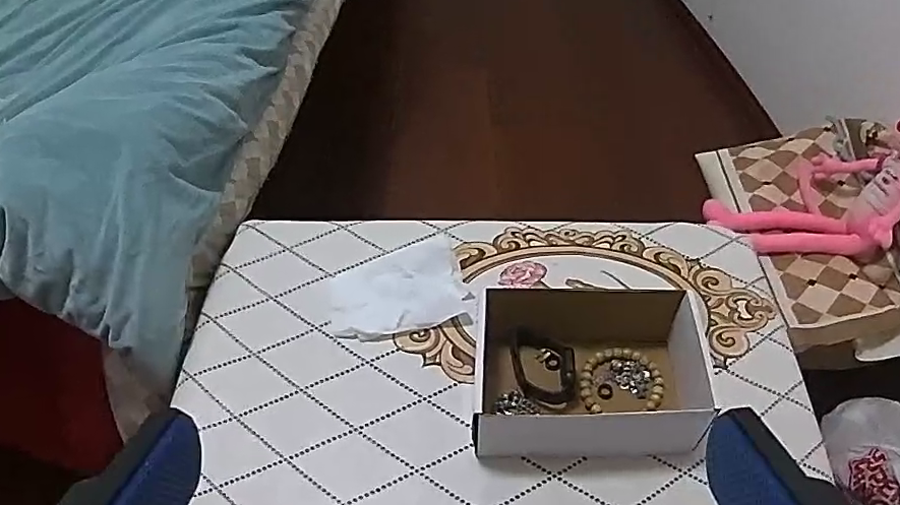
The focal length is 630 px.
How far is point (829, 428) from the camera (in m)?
0.836
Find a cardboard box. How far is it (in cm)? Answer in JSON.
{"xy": [657, 322], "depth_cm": 52.4}
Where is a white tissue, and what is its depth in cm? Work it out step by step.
Pixel: (414, 286)
Opposite edges: (330, 318), (460, 273)
Apparent size = sqrt((460 - 330)^2 + (318 - 273)^2) = 138 px
Real size ≈ 13.1 cm
Depth = focal length * real size / apparent size = 630 * 13.1 / 138 = 59.8 cm
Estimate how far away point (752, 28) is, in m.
1.525
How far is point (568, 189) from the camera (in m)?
1.393
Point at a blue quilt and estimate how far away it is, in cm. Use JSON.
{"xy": [41, 107], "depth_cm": 54.6}
